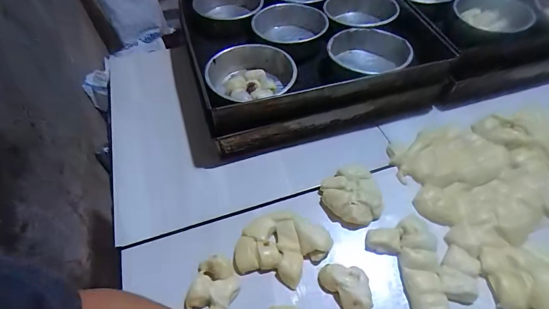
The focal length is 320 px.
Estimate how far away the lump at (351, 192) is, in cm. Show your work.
Endpoints: (320, 195), (382, 195)
Actual size ≈ 10.0 cm
Apparent size = 382 - 320 = 62 px
Depth = focal length · actual size / apparent size = 320 · 10.0 / 62 = 51.6 cm
